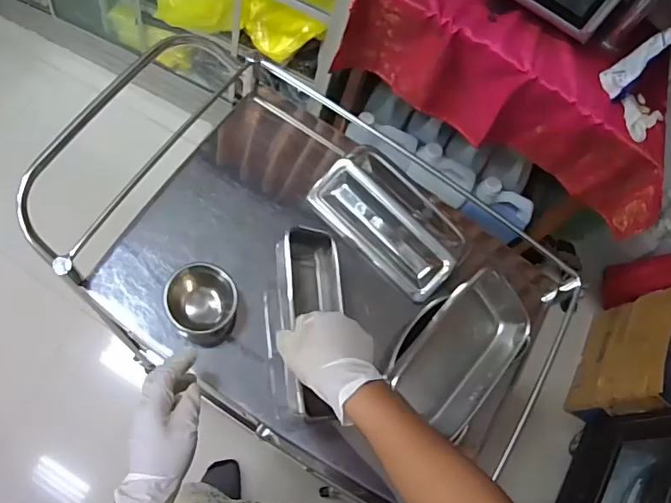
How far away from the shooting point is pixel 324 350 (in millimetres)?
490

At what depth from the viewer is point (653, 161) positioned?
928mm

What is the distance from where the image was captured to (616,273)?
1.576 meters

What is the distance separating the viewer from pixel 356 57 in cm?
111.6

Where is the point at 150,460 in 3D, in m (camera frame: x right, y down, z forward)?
(-0.169, 0.189, 0.434)

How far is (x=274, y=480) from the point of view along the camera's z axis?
49.27 inches

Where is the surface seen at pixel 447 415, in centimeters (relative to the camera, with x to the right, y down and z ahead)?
(13.9, 20.3, 62.7)

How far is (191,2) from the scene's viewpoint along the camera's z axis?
1.246m

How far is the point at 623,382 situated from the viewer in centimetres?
126.6

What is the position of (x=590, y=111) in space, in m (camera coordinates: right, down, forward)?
(0.503, -0.278, 0.935)

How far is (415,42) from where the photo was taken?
998mm

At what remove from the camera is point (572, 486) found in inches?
50.96
